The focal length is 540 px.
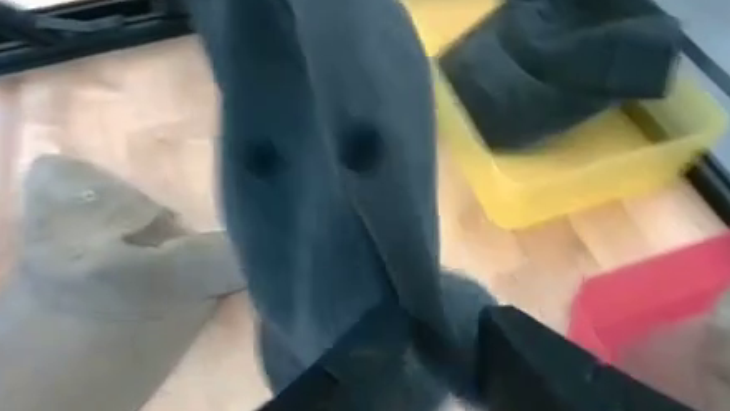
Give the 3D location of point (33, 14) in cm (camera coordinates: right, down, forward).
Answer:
(-33.7, -19.5, 56.8)

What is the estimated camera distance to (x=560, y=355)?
0.077 m

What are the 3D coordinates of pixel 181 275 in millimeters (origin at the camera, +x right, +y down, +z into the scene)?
(-126, 49, 375)

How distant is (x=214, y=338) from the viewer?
37.9 cm

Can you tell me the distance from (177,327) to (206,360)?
32mm

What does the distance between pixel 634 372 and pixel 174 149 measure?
1.334ft

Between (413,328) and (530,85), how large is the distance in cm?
36.1

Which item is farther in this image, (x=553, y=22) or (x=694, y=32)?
(x=694, y=32)

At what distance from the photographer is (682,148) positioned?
38.4 cm

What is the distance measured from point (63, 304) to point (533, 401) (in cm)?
37.8

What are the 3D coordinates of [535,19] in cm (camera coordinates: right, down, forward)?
(14.5, -15.8, 45.5)

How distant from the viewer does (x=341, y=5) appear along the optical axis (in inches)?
4.06

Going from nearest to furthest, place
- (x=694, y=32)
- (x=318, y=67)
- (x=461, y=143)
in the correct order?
(x=318, y=67), (x=461, y=143), (x=694, y=32)

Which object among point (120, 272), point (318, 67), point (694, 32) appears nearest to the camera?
point (318, 67)

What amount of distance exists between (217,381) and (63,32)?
0.416 m

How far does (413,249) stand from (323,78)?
37mm

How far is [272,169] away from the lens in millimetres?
127

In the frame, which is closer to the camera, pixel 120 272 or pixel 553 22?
pixel 120 272

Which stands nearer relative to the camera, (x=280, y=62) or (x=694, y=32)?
(x=280, y=62)

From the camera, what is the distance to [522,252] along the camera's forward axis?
0.406m

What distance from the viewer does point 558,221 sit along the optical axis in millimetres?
420

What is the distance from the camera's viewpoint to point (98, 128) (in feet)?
1.693

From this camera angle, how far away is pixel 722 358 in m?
0.224
